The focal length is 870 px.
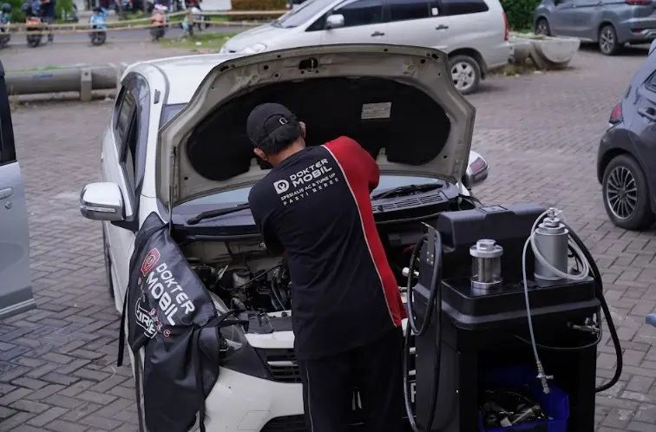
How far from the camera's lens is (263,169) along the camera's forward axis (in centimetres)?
467

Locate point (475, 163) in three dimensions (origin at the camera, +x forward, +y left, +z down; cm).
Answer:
(583, -99, -35)

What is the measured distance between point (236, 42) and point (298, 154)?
1206 centimetres

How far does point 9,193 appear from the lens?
4969 millimetres

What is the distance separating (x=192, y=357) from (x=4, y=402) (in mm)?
2031

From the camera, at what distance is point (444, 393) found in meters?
3.17

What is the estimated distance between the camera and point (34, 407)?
5020 mm

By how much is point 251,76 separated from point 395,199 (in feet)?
3.73

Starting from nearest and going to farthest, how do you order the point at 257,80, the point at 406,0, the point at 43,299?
the point at 257,80, the point at 43,299, the point at 406,0

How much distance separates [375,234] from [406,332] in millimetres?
412

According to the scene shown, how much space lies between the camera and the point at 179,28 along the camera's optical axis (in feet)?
96.6

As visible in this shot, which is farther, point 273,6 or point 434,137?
point 273,6

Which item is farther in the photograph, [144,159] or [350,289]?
[144,159]

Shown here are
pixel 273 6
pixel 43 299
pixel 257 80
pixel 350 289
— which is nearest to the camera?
pixel 350 289

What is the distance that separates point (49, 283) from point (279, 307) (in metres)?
3.21

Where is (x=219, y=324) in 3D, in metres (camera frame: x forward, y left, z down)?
(3.67, 0.46, 0.46)

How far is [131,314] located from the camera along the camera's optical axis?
414 cm

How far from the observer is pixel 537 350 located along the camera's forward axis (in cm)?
321

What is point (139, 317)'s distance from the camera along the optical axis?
4.00 metres

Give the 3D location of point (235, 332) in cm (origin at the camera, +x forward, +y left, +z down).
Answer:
(375, 40, 50)

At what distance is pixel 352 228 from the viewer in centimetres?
342

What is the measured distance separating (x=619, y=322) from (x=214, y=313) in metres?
3.26
